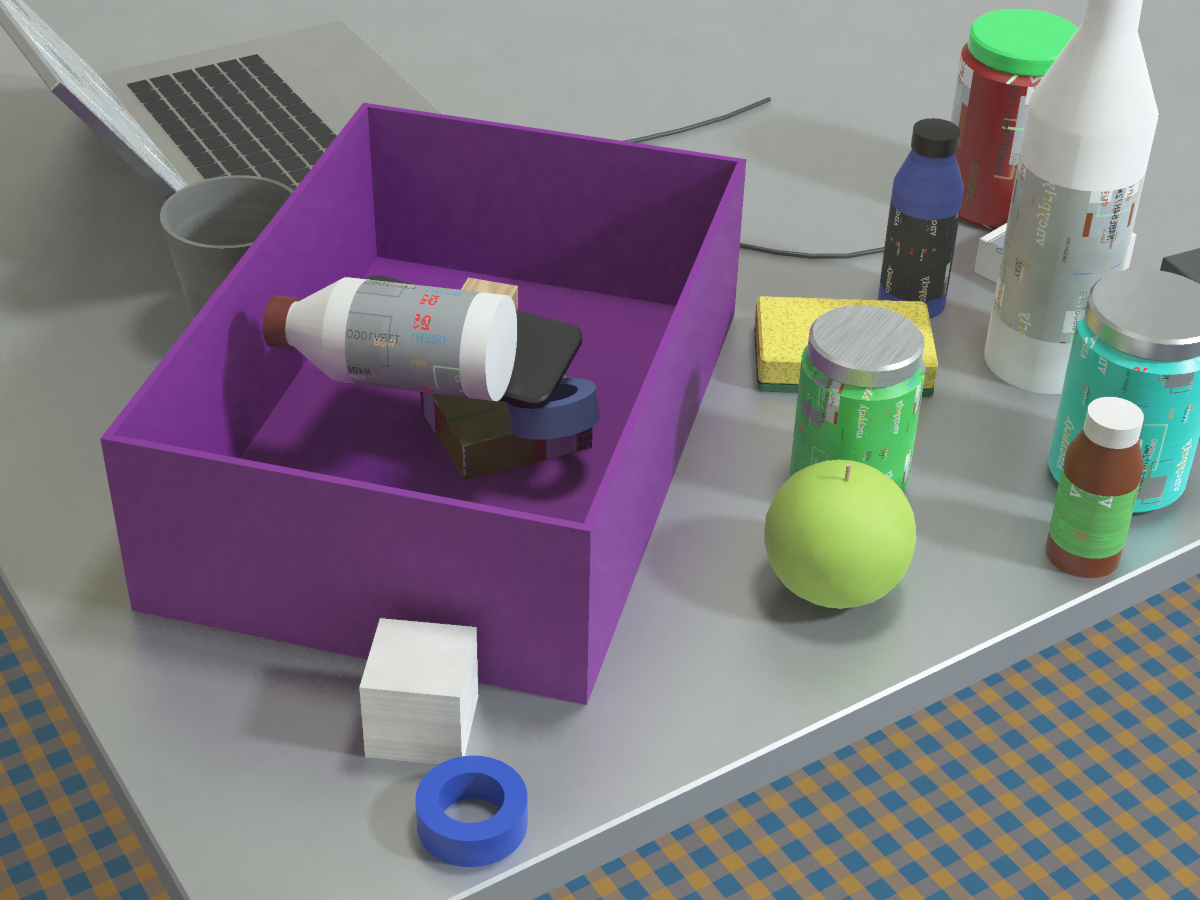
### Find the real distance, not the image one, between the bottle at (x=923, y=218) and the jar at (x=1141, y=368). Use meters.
Somewhere around 0.2m.

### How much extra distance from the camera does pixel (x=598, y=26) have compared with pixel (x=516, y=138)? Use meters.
Something like 0.4m.

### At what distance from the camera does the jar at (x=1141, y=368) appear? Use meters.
1.1m from the camera.

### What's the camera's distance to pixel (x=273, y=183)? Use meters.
I'd estimate 1.2m.

